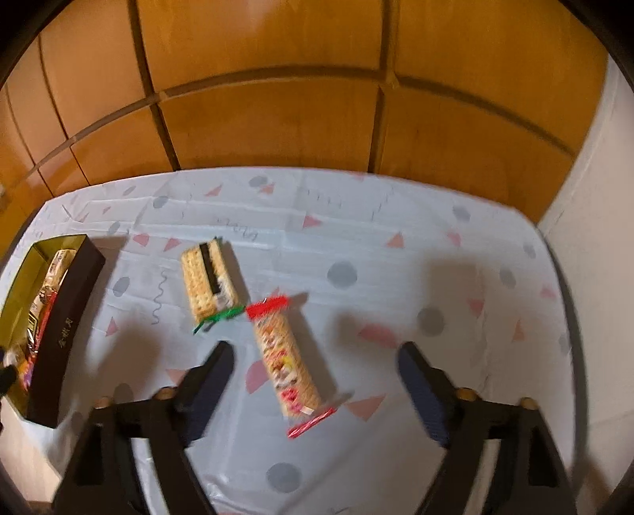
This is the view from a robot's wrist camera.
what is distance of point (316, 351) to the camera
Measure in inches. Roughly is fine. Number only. 8
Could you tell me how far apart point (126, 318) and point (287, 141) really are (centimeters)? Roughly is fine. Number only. 34
